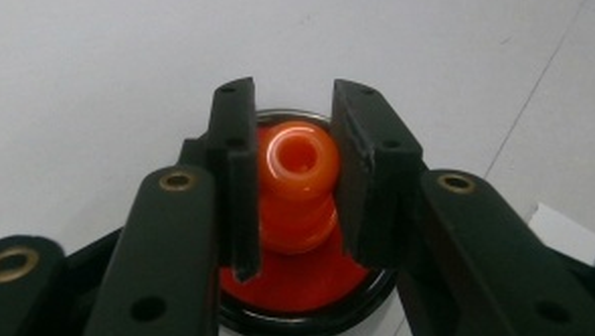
I need the actual distance from the orange ribbed stamp at pixel 296,183 to the surface at 67,49, not the on-screen one.

0.115m

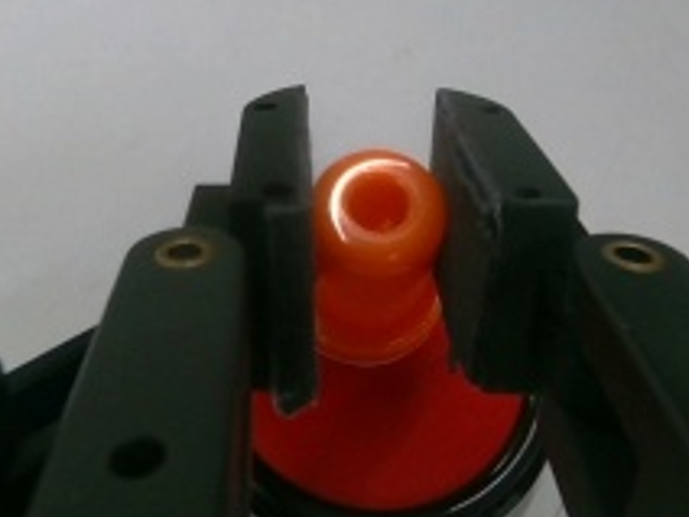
I need the actual distance from the surface at 271,154 to the orange knob at pixel 378,219, not the on-screen one.

0.022m

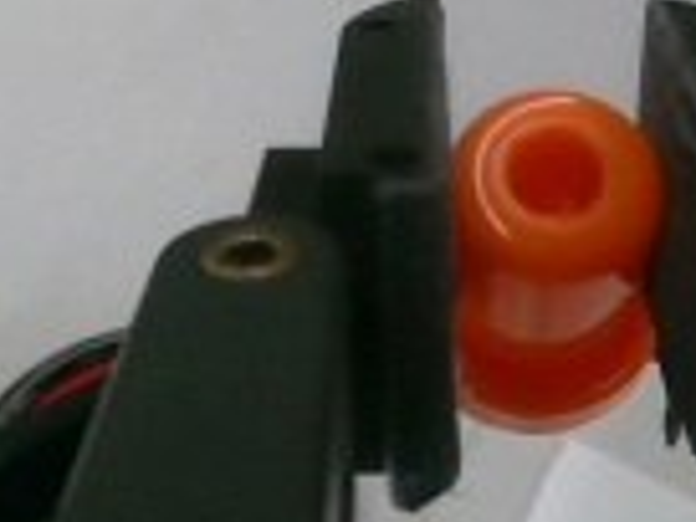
I need the actual distance from the orange stamp at pixel 555,258 to the surface at 94,53, not the on-screen one.

0.219m

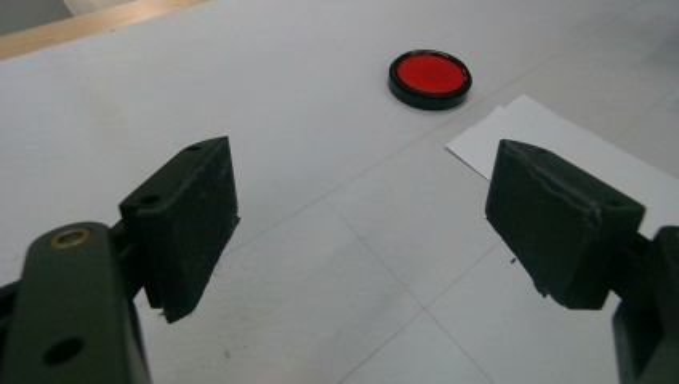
I need the actual distance from the surface at 546,314 to the disc at pixel 431,77, not the on-screen one.

0.194m

